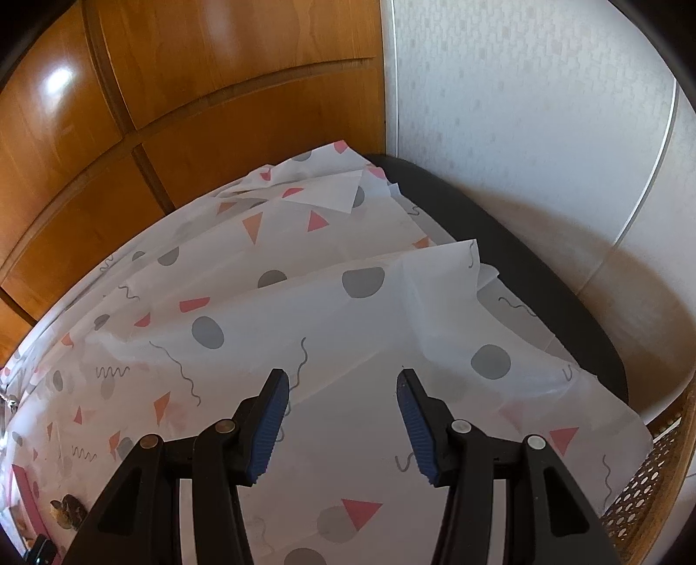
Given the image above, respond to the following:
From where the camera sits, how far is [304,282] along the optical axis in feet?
0.636

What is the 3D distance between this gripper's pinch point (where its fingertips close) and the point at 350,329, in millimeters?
73

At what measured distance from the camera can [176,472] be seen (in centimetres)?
6.1

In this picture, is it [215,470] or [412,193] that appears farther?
[412,193]

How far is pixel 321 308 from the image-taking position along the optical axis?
0.196 meters

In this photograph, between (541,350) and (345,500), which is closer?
(345,500)

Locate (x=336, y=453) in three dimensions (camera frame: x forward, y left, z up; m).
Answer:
(0.170, 0.004, -0.108)

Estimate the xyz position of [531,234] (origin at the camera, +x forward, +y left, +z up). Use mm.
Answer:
(270, -241, 89)

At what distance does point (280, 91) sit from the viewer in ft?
0.923

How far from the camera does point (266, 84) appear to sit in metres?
0.265

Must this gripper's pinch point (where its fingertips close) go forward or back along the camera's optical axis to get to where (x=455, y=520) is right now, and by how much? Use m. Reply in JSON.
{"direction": "back", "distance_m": 0.088}

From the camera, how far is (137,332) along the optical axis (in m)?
0.219

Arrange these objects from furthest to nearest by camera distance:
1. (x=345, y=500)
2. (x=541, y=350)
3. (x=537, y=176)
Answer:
1. (x=537, y=176)
2. (x=541, y=350)
3. (x=345, y=500)

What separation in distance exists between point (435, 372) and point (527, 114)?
296mm

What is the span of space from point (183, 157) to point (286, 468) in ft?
1.257

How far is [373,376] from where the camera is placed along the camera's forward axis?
0.198 meters

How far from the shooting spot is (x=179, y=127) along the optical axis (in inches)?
9.67

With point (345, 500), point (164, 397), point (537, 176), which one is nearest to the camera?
point (345, 500)

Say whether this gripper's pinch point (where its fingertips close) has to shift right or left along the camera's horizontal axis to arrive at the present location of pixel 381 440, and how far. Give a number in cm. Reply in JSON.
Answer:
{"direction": "right", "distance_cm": 2.7}

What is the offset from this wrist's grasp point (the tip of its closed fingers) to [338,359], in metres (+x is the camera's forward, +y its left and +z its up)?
(0.075, 0.004, -0.007)

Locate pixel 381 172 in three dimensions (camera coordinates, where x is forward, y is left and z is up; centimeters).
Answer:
(30.7, -4.9, 16.6)

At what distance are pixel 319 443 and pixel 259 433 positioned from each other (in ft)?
0.378

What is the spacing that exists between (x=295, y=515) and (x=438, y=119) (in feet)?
1.603

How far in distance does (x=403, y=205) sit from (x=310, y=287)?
0.189m

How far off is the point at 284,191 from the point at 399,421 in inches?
10.74

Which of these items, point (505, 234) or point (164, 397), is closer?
point (164, 397)

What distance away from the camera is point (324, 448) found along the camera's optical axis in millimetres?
173
